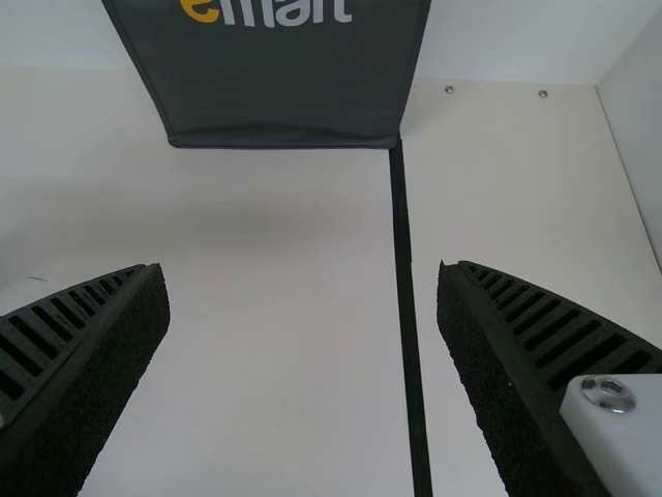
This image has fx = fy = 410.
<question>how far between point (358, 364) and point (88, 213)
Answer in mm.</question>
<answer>361</answer>
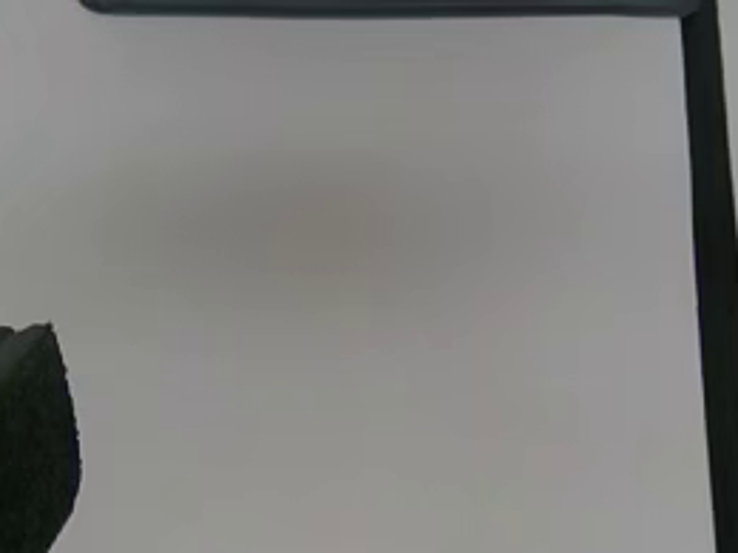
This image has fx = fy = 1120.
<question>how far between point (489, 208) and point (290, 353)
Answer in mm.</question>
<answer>106</answer>
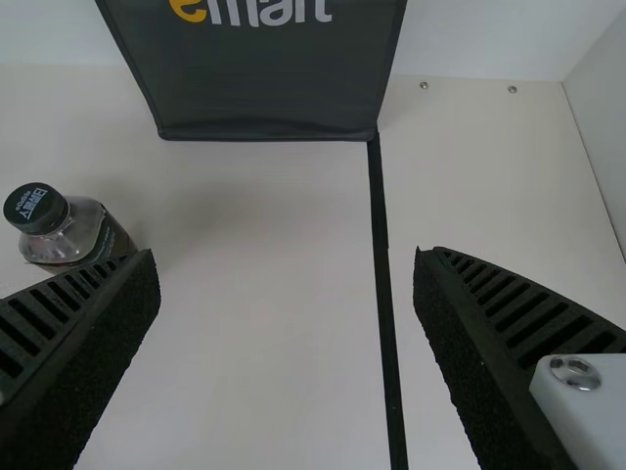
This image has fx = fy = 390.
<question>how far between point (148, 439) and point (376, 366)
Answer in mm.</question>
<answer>240</answer>
